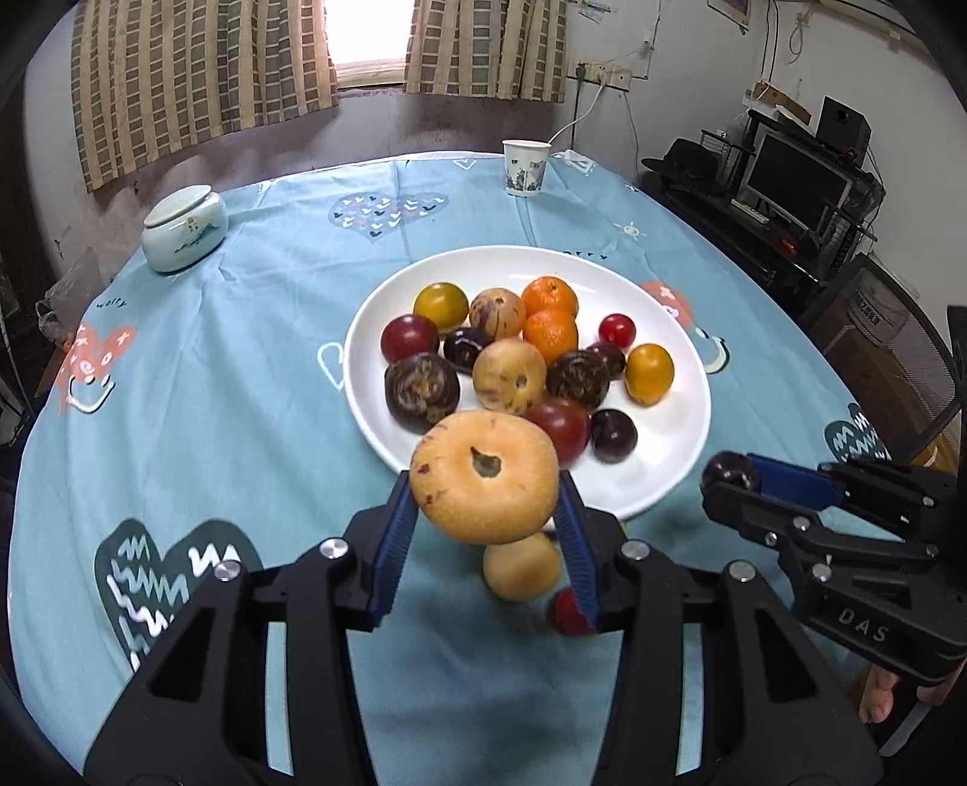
<question>What is the distance between the white plate near (672, 429) and the paper cup near (525, 159), measured point to point?</question>
<answer>approx 0.427 m</answer>
<question>To pick up the tan round fruit near (481, 470), how wide is it across?</question>
<answer>Somewhere near 0.044 m.</answer>
